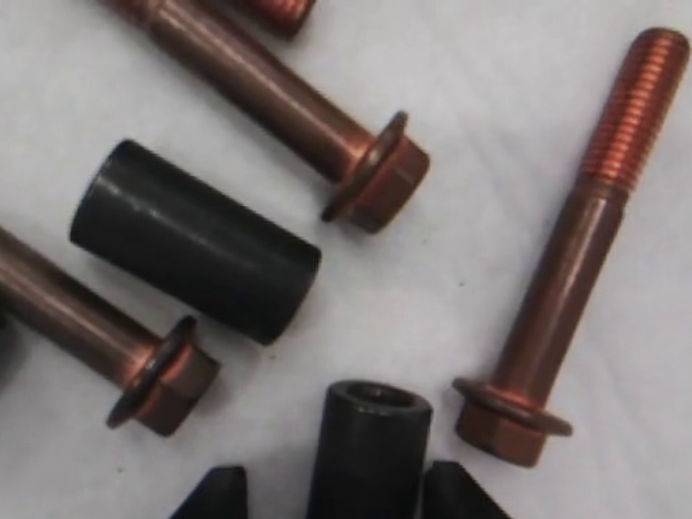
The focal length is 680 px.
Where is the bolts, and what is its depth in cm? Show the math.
Pixel: (558, 277)
Endpoints: (497, 457), (620, 66)
Size in the image = √((620 - 497)² + (457 - 66)²) = 410 px
True size ≈ 6.7 cm
Depth = focal length · true size / size in the image = 680 · 6.7 / 410 = 11.1 cm
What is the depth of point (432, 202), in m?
0.114
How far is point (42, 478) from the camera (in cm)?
11.3
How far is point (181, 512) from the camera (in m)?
0.098
